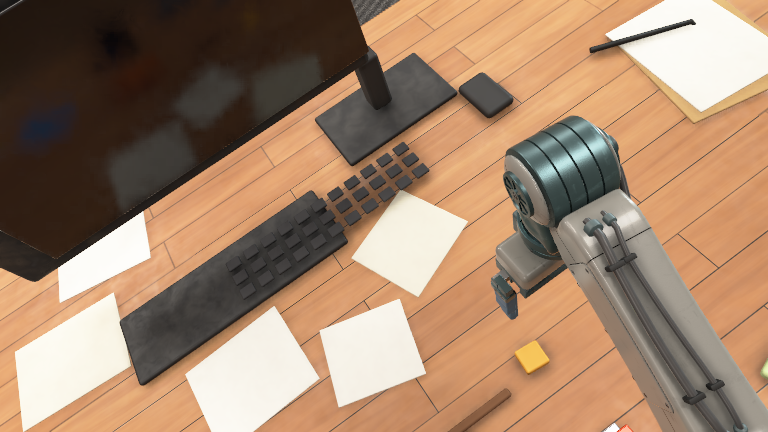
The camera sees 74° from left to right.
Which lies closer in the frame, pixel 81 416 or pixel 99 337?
pixel 81 416

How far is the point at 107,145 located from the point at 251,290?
454mm

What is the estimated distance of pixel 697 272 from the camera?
104.9 centimetres

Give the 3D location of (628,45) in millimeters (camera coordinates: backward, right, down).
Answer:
(-1352, 642, -447)

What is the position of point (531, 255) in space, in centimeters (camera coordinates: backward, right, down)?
(-48.6, 13.9, 3.7)

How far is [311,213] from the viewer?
4.369 feet

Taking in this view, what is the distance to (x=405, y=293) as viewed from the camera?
3.878 ft

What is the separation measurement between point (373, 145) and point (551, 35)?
593 millimetres

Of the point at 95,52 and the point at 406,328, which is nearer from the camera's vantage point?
the point at 95,52

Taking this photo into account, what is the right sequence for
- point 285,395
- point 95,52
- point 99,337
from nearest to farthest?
1. point 95,52
2. point 285,395
3. point 99,337

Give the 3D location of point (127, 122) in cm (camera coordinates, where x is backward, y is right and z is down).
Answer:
(-102.0, -50.8, -18.5)

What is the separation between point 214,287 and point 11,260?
0.427m

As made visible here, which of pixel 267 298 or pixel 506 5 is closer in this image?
pixel 267 298

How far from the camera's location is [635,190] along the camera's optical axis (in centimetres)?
116.6

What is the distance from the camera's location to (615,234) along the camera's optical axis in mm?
366

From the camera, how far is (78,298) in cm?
140.8

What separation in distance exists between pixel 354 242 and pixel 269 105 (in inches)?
15.12

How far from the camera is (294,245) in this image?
1286 mm

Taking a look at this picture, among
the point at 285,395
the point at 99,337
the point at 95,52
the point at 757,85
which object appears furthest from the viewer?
the point at 99,337

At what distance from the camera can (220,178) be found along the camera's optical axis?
4.894 feet

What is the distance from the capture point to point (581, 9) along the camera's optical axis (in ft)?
4.805

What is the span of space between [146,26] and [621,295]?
2.942 ft

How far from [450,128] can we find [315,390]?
741mm
